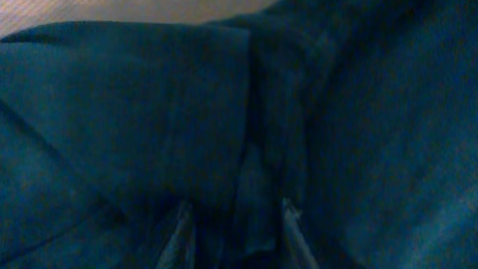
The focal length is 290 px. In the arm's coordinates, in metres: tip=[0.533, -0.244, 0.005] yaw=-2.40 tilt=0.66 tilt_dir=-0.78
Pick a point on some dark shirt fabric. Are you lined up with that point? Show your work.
Dark shirt fabric: at (333, 101)
Going straight down, the gripper lands at: (237, 208)
Offset right in the picture ≈ 0.036 m
Offset up in the picture ≈ 0.040 m
Picture right, in the arm's axes = (cos(yaw), sin(yaw)) = (cos(-2.40), sin(-2.40)) = (-0.737, -0.675)
Picture up, in the arm's axes = (-sin(yaw), cos(yaw)) = (0.675, -0.737)
Move = offset right × picture right + offset up × picture up = 0.036 × (-0.737, -0.675) + 0.040 × (0.675, -0.737) = (0.000, -0.054) m
Target = tip + move = (0.533, -0.244) + (0.000, -0.054) = (0.533, -0.298) m
Distance to move = √(0.000² + (-0.054)²) = 0.054 m
Lined up (within 0.02 m)? 0.054 ≥ 0.02, so no
